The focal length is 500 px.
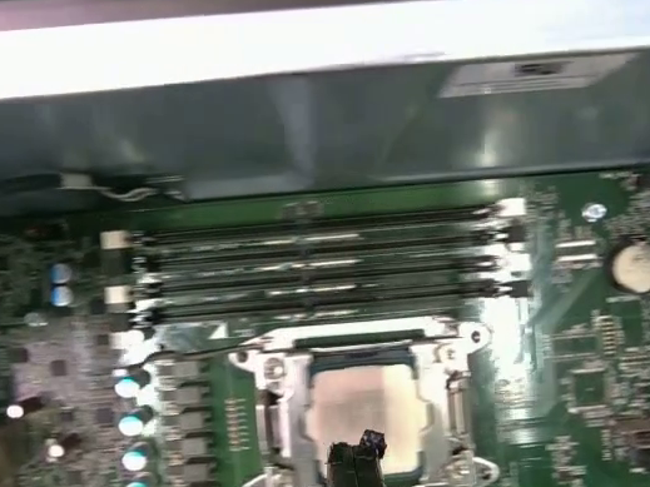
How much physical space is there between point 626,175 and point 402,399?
130mm

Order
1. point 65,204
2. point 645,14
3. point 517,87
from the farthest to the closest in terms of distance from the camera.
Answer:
point 65,204, point 517,87, point 645,14

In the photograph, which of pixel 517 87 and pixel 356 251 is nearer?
pixel 517 87

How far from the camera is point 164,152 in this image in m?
0.137

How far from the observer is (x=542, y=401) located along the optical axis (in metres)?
0.200

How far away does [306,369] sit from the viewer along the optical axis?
0.193m

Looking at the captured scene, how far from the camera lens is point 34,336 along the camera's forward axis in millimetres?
199

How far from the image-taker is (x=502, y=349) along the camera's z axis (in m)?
0.201

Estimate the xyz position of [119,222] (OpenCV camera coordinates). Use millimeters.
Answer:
(-83, -9, 201)

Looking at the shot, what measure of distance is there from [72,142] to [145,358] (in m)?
0.105

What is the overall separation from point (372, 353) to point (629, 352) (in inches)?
4.22

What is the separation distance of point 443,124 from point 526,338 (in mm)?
115

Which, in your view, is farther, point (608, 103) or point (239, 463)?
point (239, 463)

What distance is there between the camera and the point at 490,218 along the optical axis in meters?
0.194

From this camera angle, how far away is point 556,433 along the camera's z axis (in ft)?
0.655

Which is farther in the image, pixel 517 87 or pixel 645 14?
pixel 517 87

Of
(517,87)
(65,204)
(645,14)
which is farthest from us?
(65,204)

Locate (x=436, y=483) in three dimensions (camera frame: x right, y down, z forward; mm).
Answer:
(44, 96, 192)

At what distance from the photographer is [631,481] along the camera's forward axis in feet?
0.653

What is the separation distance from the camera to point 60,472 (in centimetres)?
19.7

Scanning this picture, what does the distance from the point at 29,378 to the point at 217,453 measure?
8.3 centimetres

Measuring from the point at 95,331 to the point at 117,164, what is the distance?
0.274ft

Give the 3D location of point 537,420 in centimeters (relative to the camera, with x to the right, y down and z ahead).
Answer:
(8.8, 7.3, 20.0)
